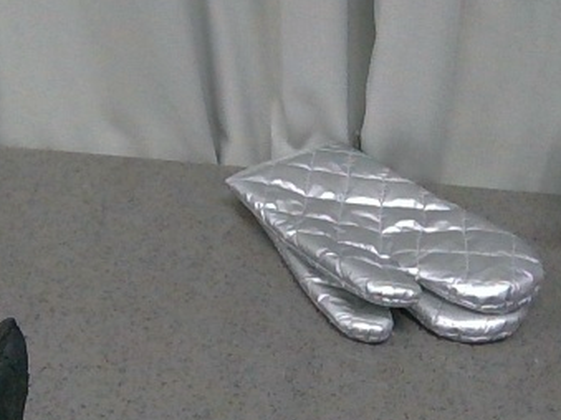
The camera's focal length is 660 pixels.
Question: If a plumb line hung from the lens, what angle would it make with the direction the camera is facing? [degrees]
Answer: 57

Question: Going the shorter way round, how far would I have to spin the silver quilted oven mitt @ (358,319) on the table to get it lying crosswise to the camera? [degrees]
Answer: 47

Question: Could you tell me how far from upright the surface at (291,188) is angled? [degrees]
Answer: 82

